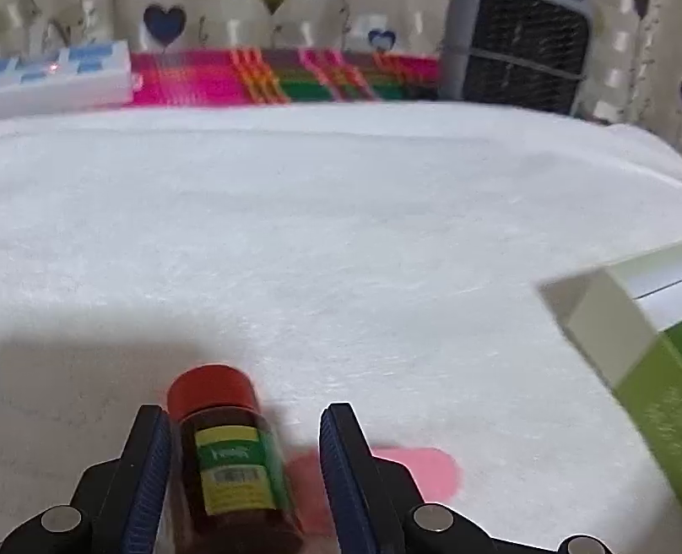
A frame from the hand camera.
The image puts the red-capped bottle seen at (235, 476) at a depth of four inches.
The spot at pixel (29, 341) appears at a camera distance of six inches.
The spot at pixel (105, 60) has a depth from the camera of thirteen inches.
Going straight from the spot at pixel (29, 341) to the red-capped bottle seen at (235, 476) covers four inches.
The spot at pixel (288, 401) appears at a camera distance of seven inches.
The spot at pixel (387, 368) has a depth from the camera of seven inches.
Measured from the camera, the closer of the spot at pixel (287, 458) and the spot at pixel (359, 46) is the spot at pixel (287, 458).
